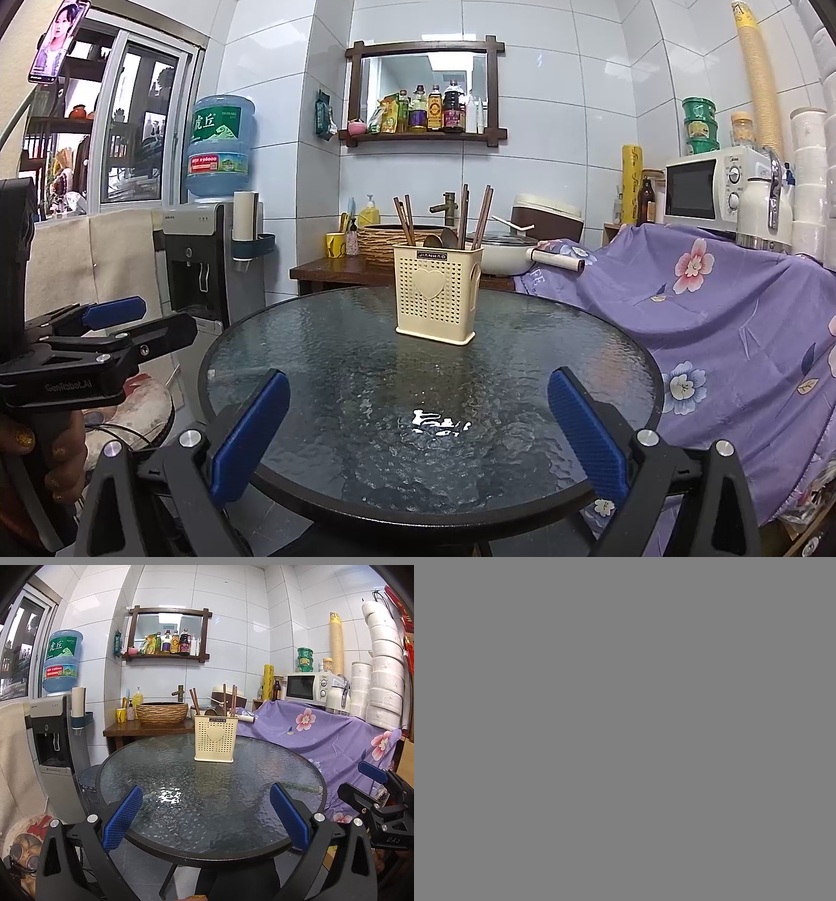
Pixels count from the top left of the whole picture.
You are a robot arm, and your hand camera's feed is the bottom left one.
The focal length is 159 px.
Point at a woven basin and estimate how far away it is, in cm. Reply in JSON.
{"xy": [162, 711], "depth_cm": 96.7}
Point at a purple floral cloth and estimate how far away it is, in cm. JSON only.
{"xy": [323, 741], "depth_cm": 69.8}
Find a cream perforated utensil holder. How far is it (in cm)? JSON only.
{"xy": [214, 738], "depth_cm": 51.4}
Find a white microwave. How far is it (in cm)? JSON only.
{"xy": [307, 689], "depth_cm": 97.4}
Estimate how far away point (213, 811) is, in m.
0.301
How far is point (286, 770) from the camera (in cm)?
48.5
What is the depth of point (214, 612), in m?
1.208
